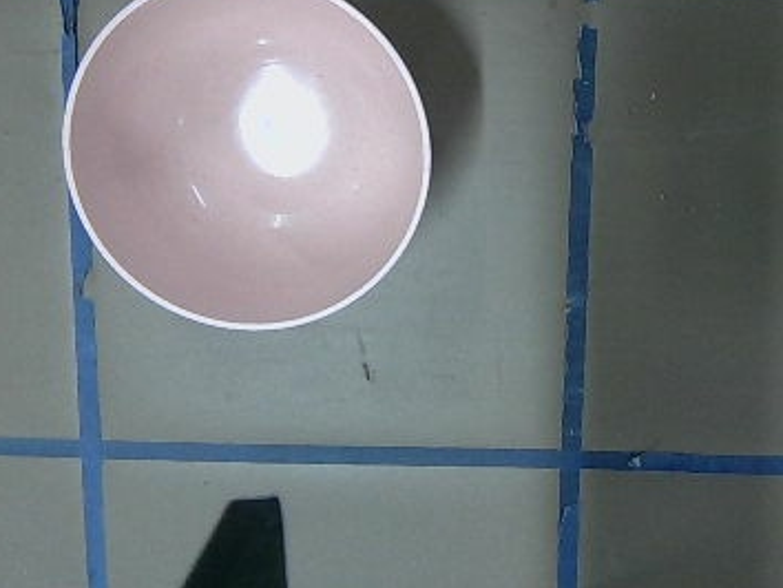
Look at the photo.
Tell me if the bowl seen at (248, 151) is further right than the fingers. no
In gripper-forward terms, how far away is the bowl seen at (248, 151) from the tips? 32.2 centimetres
